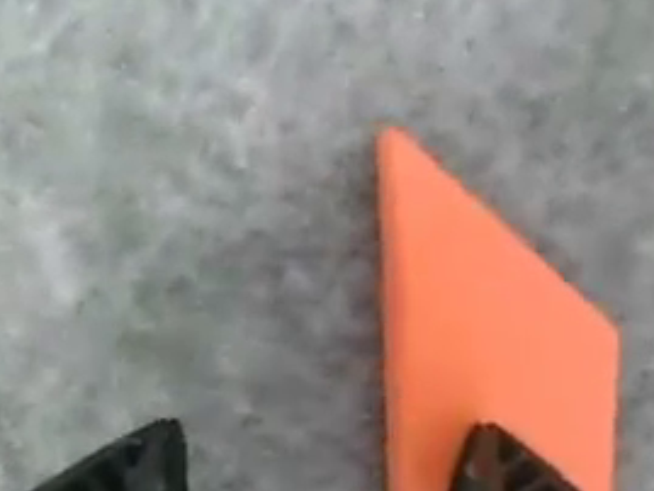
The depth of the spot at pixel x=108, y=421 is thirteen centimetres.
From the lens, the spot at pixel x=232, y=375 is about thirteen centimetres away.
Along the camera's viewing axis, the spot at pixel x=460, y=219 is thirteen centimetres out.
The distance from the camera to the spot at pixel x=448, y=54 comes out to twelve centimetres.
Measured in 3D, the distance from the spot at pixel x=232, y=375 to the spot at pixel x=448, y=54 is four centimetres.
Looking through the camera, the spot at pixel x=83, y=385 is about thirteen centimetres away.
